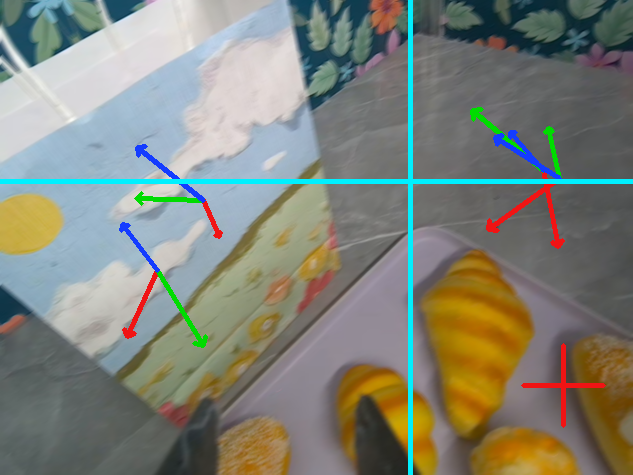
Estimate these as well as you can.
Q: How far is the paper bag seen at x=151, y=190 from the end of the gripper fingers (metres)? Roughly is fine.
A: Approximately 0.16 m.
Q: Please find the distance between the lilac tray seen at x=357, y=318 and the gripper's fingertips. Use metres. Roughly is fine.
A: Approximately 0.28 m.
